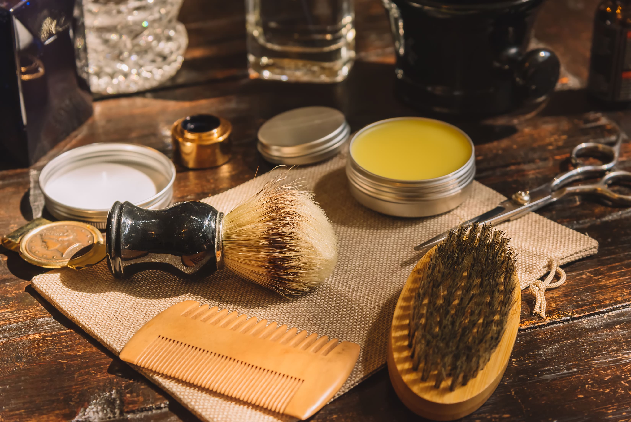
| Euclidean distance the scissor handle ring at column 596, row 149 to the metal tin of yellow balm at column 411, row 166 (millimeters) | 120 |
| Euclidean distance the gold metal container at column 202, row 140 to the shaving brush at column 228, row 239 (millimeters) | 104 |
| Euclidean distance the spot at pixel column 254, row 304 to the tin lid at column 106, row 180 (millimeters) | 127 |
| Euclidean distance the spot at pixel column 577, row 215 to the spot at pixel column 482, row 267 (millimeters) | 103 |
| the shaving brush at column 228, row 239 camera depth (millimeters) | 412 |
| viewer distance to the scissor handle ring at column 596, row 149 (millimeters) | 508 |
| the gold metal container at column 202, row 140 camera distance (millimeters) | 498 |
